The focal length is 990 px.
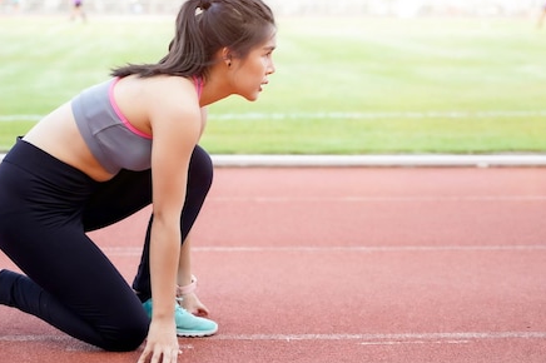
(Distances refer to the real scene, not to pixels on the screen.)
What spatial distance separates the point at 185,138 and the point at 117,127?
0.32 metres

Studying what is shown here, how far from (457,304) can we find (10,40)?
21.9m

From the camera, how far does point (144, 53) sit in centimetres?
2142

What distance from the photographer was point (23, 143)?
12.9 feet

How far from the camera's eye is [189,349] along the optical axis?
13.8 ft

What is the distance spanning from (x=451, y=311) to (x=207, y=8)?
2057 mm

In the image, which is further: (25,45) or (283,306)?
(25,45)

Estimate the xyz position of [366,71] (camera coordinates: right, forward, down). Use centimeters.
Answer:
(179, 1891, -210)

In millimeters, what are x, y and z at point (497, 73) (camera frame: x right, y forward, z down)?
(4286, 18844, -2067)

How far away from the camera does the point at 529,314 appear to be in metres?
4.78

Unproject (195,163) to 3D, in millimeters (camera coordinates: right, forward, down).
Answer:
(-326, 4161, -77)

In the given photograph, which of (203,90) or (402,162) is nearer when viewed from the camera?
(203,90)

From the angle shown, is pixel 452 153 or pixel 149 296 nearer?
pixel 149 296

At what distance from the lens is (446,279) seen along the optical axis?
5.47m

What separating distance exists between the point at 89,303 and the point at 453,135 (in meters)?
8.08

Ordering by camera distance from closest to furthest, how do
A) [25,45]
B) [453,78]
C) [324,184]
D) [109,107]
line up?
[109,107], [324,184], [453,78], [25,45]

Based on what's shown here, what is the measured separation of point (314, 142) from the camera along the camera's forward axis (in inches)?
429

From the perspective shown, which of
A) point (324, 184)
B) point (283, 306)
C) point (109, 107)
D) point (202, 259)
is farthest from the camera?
point (324, 184)

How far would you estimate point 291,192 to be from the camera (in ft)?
26.8

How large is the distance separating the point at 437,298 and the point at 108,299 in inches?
75.3

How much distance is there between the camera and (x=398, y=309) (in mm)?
4866

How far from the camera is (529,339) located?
14.4ft

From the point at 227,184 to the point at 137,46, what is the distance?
15224 millimetres
